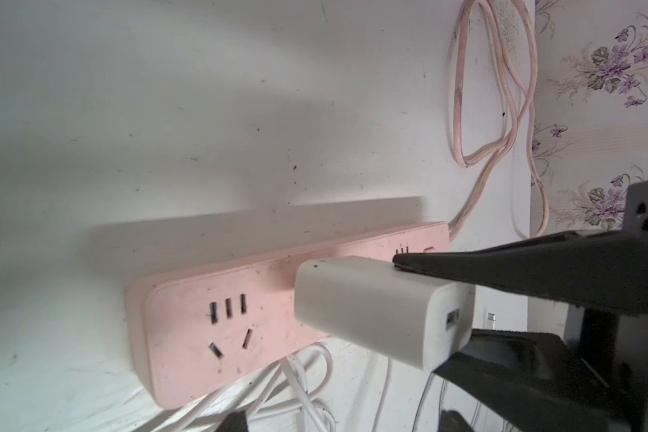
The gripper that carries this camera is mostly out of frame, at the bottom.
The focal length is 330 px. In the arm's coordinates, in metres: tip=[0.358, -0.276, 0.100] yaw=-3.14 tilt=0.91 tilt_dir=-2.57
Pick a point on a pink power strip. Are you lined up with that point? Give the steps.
Pink power strip: pixel (209, 318)
Spot straight below the gripper: (233, 367)
Error right in the picture ~ -0.011 m
Error up in the picture ~ 0.021 m
Picture right, in the arm's axes = (cos(yaw), sin(yaw)) = (cos(-3.14), sin(-3.14)) = (-1.000, -0.002)
Picture up, in the arm's axes = (-sin(yaw), cos(yaw)) = (0.002, -1.000)
Move = error right * picture right + error up * picture up = -0.011 * (-1.000, -0.002) + 0.021 * (0.002, -1.000) = (0.011, -0.021) m
New position = tip + move = (0.358, -0.276) + (0.011, -0.021) = (0.369, -0.297) m
Distance to move = sqrt(0.011**2 + (-0.021)**2) = 0.024 m
Lined up (within 0.02 m)? 0.024 >= 0.02, so no
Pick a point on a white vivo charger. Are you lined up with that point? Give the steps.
White vivo charger: pixel (401, 314)
Spot straight below the gripper: (233, 367)
Error right in the picture ~ 0.021 m
Error up in the picture ~ 0.027 m
Picture right, in the arm's axes = (cos(yaw), sin(yaw)) = (cos(-3.14), sin(-3.14)) = (-1.000, -0.002)
Picture up, in the arm's axes = (-sin(yaw), cos(yaw)) = (0.002, -1.000)
Move = error right * picture right + error up * picture up = 0.021 * (-1.000, -0.002) + 0.027 * (0.002, -1.000) = (-0.021, -0.027) m
New position = tip + move = (0.358, -0.276) + (-0.021, -0.027) = (0.337, -0.303) m
Distance to move = sqrt((-0.021)**2 + (-0.027)**2) = 0.034 m
Lined up (within 0.02 m)? 0.034 >= 0.02, so no
